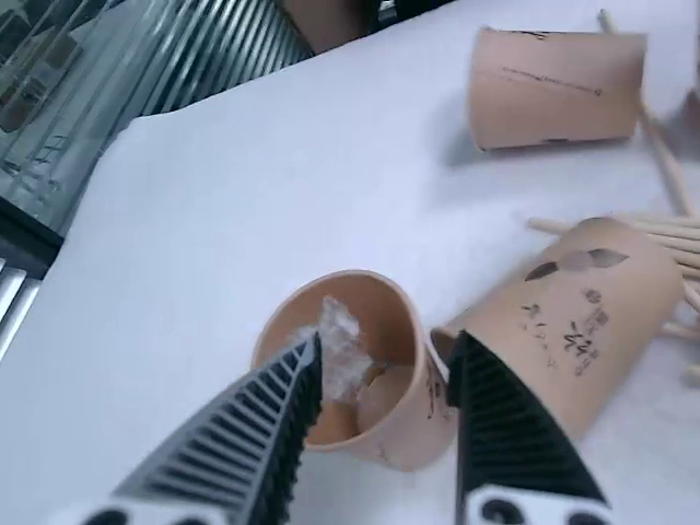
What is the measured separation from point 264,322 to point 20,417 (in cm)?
20.2

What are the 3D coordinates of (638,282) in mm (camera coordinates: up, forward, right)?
(-10, 186, 112)

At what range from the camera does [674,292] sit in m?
0.19

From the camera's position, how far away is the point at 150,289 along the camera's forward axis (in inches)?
14.40

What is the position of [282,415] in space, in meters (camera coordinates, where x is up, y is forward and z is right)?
(-0.032, 0.102, -0.011)

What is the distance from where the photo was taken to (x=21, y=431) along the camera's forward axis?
348mm

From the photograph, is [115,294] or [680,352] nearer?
[680,352]

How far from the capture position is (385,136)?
1.124 ft

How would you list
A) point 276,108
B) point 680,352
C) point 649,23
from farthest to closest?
point 276,108, point 649,23, point 680,352

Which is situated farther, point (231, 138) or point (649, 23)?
point (231, 138)

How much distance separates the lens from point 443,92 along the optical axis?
1.117 ft

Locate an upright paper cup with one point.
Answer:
[350,361]

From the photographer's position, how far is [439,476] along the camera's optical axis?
0.22m

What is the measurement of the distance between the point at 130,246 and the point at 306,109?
0.18 m

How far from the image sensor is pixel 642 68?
24.0 centimetres

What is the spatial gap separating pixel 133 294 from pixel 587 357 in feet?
1.01

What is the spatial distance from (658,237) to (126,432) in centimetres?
31.2

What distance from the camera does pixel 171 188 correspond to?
1.371ft
